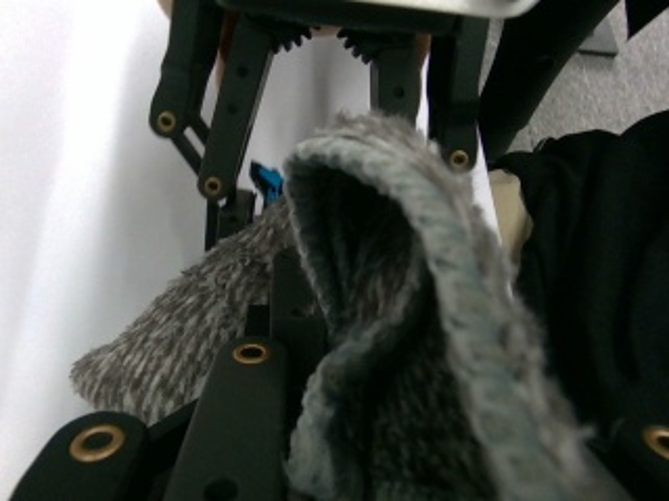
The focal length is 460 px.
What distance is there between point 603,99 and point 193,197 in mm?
1292

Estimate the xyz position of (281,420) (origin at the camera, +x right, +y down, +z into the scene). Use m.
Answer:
(-0.008, 0.024, 0.063)

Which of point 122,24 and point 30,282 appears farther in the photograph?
point 122,24

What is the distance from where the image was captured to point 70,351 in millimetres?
168

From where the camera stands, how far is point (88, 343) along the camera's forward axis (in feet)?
0.561

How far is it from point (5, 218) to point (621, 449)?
21.7 centimetres

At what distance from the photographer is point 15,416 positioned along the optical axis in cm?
15.7

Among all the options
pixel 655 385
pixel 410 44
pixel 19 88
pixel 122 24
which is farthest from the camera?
pixel 655 385

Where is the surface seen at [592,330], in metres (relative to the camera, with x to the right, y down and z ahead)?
(0.147, 0.046, 0.273)

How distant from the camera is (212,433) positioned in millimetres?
59

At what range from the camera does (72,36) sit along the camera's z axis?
21.7cm

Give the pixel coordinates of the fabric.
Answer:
(394, 314)

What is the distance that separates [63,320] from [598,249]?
11.94 inches

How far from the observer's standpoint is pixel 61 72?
21.0cm

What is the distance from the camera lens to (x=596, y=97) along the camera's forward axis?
1.199 metres

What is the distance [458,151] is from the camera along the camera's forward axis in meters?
0.129

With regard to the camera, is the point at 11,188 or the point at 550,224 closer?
the point at 11,188

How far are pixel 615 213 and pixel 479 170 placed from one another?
5.36 inches
